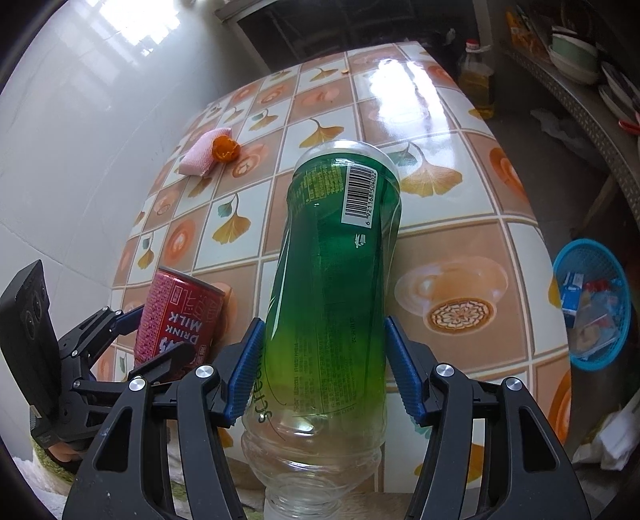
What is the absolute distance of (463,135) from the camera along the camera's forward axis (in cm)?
18.1

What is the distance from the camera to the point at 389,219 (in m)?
0.123

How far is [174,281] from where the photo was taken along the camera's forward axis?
0.512 ft

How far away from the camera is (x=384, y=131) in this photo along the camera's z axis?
0.215m

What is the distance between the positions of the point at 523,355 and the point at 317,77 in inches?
17.86

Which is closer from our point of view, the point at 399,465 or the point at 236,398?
the point at 236,398

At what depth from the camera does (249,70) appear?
2.537 ft

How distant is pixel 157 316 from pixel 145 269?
0.666 feet

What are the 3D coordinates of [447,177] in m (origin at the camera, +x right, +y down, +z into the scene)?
(0.094, -0.070, 0.170)

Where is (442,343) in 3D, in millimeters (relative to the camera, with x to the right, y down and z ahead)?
(66, 45, 129)

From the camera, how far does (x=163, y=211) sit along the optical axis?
1.105 ft

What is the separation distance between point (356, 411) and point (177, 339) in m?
0.136

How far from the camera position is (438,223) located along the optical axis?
0.524 ft

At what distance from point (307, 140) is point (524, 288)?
25.3cm

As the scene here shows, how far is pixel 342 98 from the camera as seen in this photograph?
10.68 inches

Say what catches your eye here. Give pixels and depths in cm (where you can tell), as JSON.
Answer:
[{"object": "blue basket", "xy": [592, 304]}, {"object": "green-labelled clear plastic bottle", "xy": [336, 280]}, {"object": "oil bottle", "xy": [476, 76], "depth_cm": 55.6}]

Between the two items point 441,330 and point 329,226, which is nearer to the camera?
point 329,226
